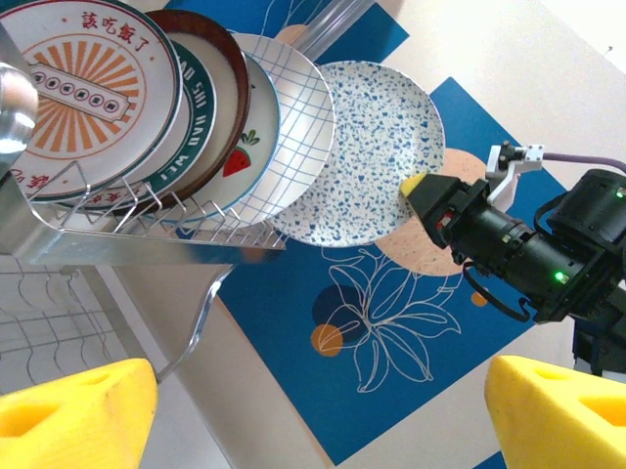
- Need the closer of pixel (x=202, y=77) and the plaid plate near (x=298, y=127) to the camera.
= pixel (x=202, y=77)
- Between pixel (x=214, y=49) and pixel (x=147, y=367), what's closest to the camera?
= pixel (x=147, y=367)
- Report the depth difference of pixel (x=44, y=112) with respect to pixel (x=545, y=398). In centimetres, please. Leave out the unit.
= 21.6
- Find the distance between pixel (x=105, y=268) and the camera. In centimetres, please. Leave out the unit.
= 77.6
- For this image, is pixel (x=276, y=302) less than 200 cm away from the camera? Write 1 for yes and 0 for no.
= 1
